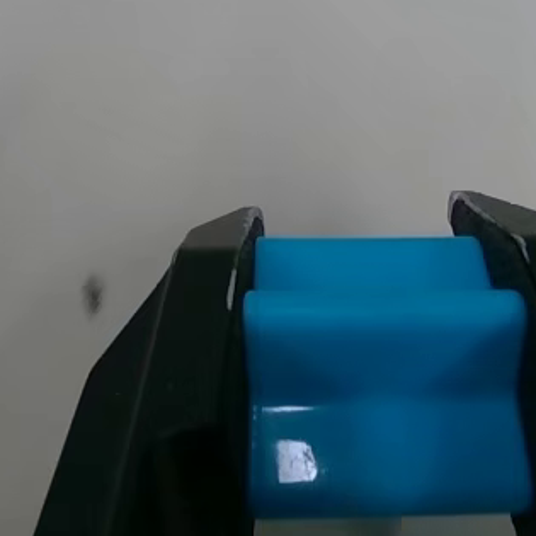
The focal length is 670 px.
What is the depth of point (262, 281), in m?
0.076
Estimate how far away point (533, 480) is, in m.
0.063
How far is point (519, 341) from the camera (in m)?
0.067
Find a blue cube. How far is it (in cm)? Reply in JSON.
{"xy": [387, 399], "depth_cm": 6.9}
